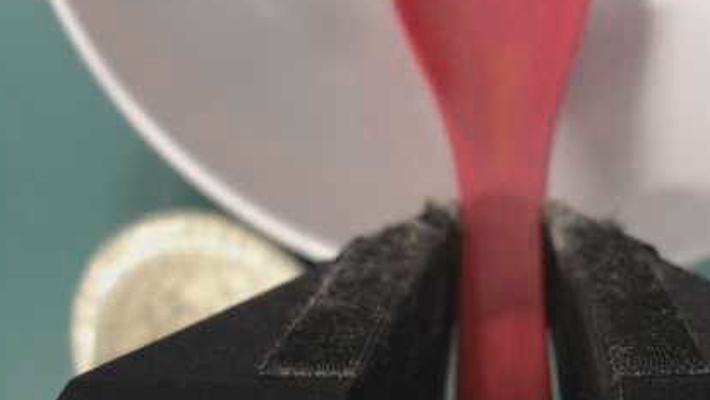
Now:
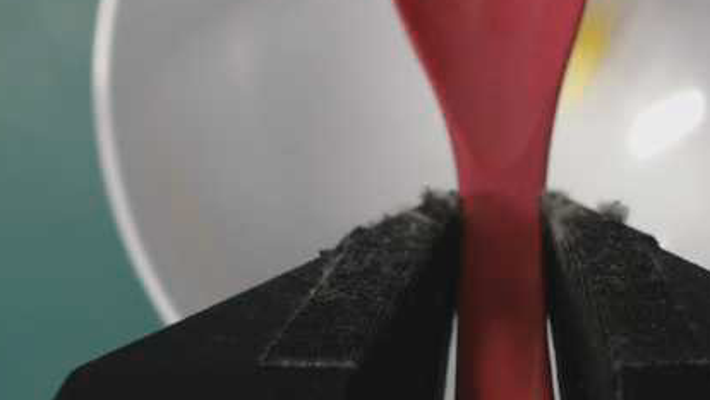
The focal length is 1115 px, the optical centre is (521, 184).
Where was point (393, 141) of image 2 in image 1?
out of view
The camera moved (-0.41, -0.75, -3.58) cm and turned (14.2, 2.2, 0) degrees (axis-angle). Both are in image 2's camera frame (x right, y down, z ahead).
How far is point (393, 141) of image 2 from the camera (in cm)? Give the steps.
In image 1: out of view, so can't triangulate
Depth by eye ~ 25.0 cm
